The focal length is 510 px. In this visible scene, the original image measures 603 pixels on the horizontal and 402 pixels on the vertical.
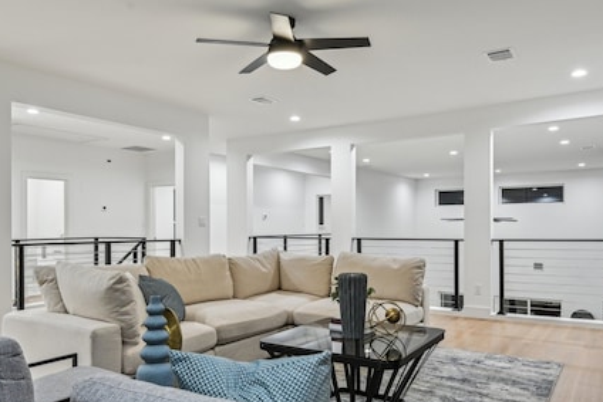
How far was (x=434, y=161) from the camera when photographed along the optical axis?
1027 cm

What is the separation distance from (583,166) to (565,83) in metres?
6.76

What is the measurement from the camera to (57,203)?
27.2 feet

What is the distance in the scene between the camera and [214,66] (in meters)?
4.71

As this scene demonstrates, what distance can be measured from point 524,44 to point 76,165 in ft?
23.3

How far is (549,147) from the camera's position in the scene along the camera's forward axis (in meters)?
8.32

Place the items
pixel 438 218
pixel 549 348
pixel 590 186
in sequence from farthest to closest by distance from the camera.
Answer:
pixel 438 218
pixel 590 186
pixel 549 348

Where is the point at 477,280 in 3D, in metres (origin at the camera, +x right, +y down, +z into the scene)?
(2.10, 0.96, 6.01)

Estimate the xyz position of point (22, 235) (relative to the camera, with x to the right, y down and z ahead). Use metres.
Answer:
(-4.20, 0.52, 7.65)

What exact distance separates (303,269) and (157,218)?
18.2 ft

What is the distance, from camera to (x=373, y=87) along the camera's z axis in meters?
5.37

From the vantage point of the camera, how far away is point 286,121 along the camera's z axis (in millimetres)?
7095

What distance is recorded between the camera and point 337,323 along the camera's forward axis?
3.44 metres

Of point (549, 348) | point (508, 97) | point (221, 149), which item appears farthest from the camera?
point (221, 149)

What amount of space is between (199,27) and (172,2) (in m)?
0.43

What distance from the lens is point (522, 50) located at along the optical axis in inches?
166

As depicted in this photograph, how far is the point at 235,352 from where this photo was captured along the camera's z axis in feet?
11.9

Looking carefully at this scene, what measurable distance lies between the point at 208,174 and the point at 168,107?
990mm

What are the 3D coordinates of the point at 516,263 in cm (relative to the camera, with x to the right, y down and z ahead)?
(506, 148, 1179)

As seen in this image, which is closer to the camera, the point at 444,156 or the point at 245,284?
the point at 245,284

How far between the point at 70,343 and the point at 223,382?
6.40 feet

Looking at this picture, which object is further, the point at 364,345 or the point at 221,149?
the point at 221,149

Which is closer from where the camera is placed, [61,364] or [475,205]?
[61,364]
